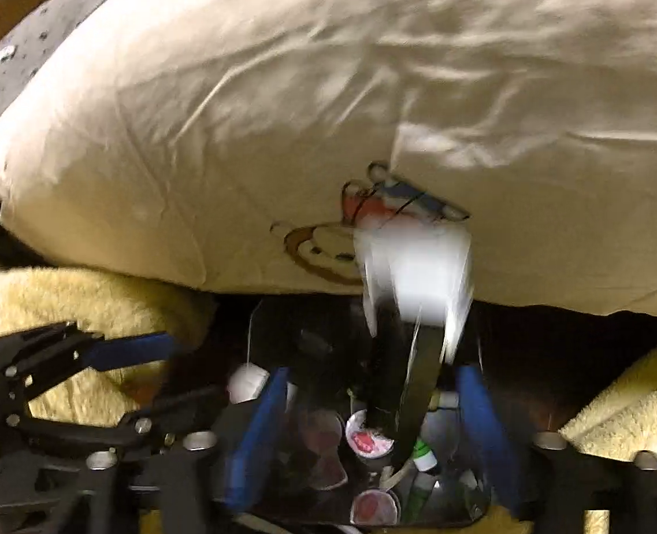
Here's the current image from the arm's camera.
Which sits further from the lens, the spot at pixel 564,216 or the spot at pixel 227,438?
A: the spot at pixel 564,216
B: the spot at pixel 227,438
A: the spot at pixel 564,216
Along the viewing direction, how far away is the spot at pixel 188,370?
A: 18.5 inches
B: 53.0 inches
C: 10.9 inches
D: 31.3 inches
A: 18.5 inches
Depth check: which is nearer the camera, the spot at pixel 300,255 or the spot at pixel 624,157?
A: the spot at pixel 624,157
B: the spot at pixel 300,255
A: the spot at pixel 624,157
What distance separates the spot at pixel 573,265 from the camera?
A: 5.6 inches
B: 9.5 inches
A: 5.6 inches
Estimate the camera's range to the spot at pixel 133,210.
A: 1.9 inches
B: 4.0 inches
C: 8.3 inches
C: 8.3 inches
